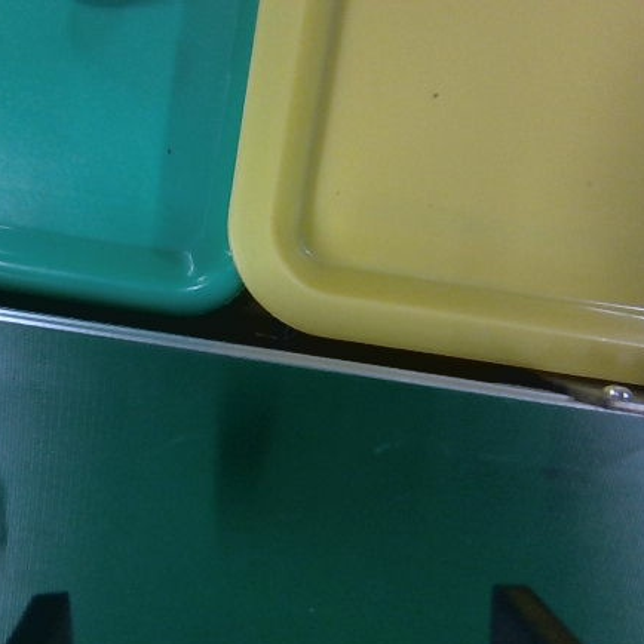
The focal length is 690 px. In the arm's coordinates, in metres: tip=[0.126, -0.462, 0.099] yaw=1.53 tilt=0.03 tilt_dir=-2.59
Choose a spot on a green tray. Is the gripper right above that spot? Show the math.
Green tray: at (33, 147)
Going straight down, the gripper lands at: (269, 549)
Gap right in the image ≈ -0.079 m
Gap up in the image ≈ 0.126 m
Image right, in the arm's axes = (cos(yaw), sin(yaw)) = (cos(1.53), sin(1.53)) = (0.041, 0.999)
Image up, in the arm's axes = (-sin(yaw), cos(yaw)) = (-0.999, 0.041)
Move = gap right · image right + gap up · image up = -0.079 · (0.041, 0.999) + 0.126 · (-0.999, 0.041) = (-0.129, -0.074) m
Target = tip + move = (0.126, -0.462) + (-0.129, -0.074) = (-0.003, -0.536) m
Length of the move = √((-0.129)² + (-0.074)²) = 0.149 m
Lined up (within 0.02 m)? 0.149 ≥ 0.02, so no
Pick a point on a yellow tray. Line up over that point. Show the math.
Yellow tray: at (468, 174)
Going straight down, the gripper lands at: (269, 549)
Gap right in the image ≈ 0.074 m
Gap up in the image ≈ 0.112 m
Image right, in the arm's axes = (cos(yaw), sin(yaw)) = (cos(1.53), sin(1.53)) = (0.041, 0.999)
Image up, in the arm's axes = (-sin(yaw), cos(yaw)) = (-0.999, 0.041)
Move = gap right · image right + gap up · image up = 0.074 · (0.041, 0.999) + 0.112 · (-0.999, 0.041) = (-0.109, 0.079) m
Target = tip + move = (0.126, -0.462) + (-0.109, 0.079) = (0.017, -0.383) m
Length of the move = √((-0.109)² + 0.079²) = 0.135 m
Lined up before the move (within 0.02 m)? 0.135 ≥ 0.02, so no
